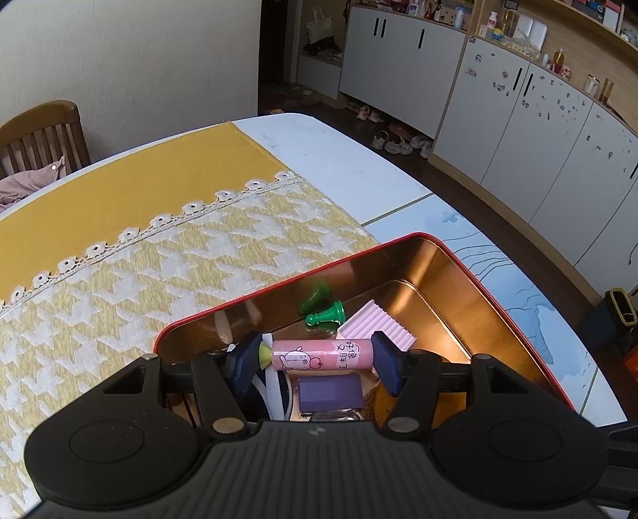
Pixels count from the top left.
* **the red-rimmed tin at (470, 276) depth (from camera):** 0.17 meters
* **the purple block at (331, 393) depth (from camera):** 0.16 meters
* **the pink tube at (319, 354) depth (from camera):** 0.14 meters
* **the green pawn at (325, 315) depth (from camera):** 0.19 meters
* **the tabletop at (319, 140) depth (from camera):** 0.39 meters
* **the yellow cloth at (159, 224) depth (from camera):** 0.25 meters
